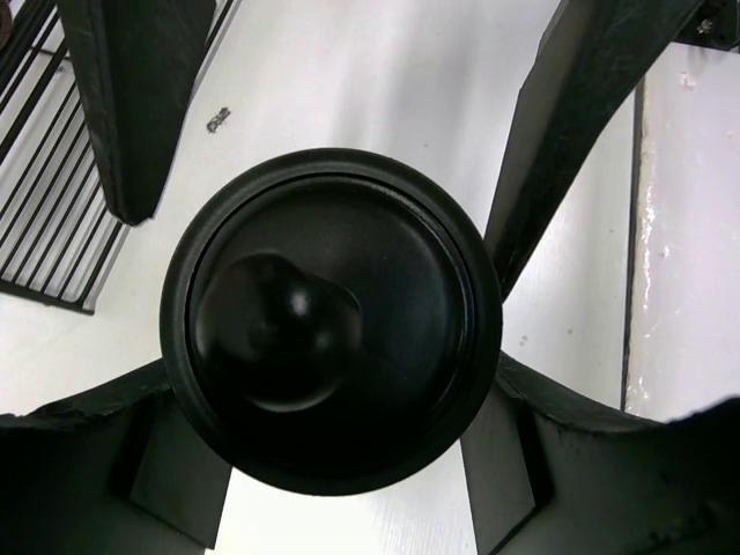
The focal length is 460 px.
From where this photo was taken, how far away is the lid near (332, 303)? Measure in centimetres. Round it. It's roughly 7 cm from the lens.
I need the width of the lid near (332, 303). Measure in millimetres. My estimate is 61 mm.
